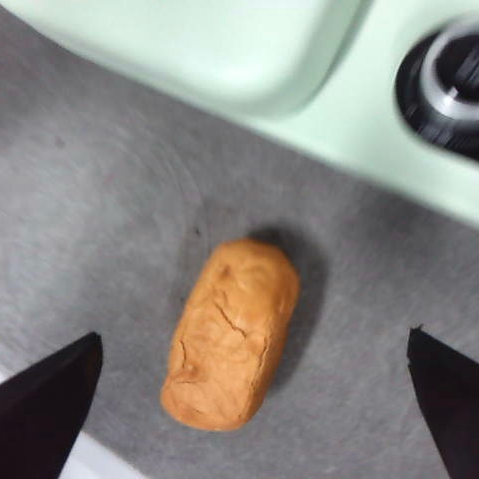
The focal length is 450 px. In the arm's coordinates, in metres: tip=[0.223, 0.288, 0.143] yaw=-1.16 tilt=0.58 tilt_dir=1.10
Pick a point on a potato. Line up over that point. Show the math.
Potato: at (232, 335)
Spot straight below the gripper: (340, 311)
Gap right in the picture ~ -0.038 m
Gap up in the picture ~ -0.009 m
Picture right, in the arm's axes = (cos(yaw), sin(yaw)) = (cos(-1.16), sin(-1.16)) = (0.399, -0.917)
Picture up, in the arm's axes = (-sin(yaw), cos(yaw)) = (0.917, 0.399)
Move = gap right * picture right + gap up * picture up = -0.038 * (0.399, -0.917) + (-0.009) * (0.917, 0.399) = (-0.023, 0.031) m
New position = tip + move = (0.223, 0.288) + (-0.023, 0.031) = (0.200, 0.319) m
Length of the move = sqrt((-0.023)**2 + 0.031**2) = 0.039 m
Already lined up (within 0.02 m)? 0.039 >= 0.02, so no
